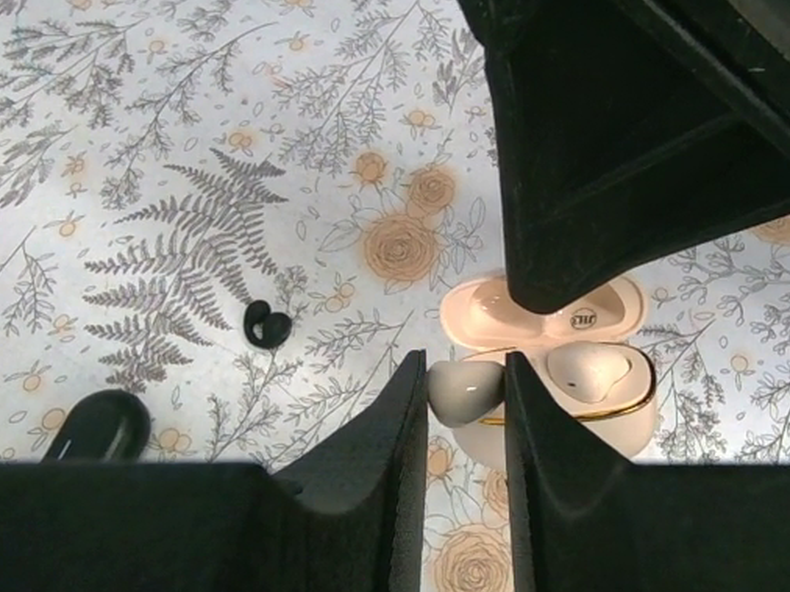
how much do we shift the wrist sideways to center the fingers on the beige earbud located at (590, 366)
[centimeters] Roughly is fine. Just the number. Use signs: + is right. 3
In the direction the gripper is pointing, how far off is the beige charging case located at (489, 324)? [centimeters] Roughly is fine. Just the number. 2
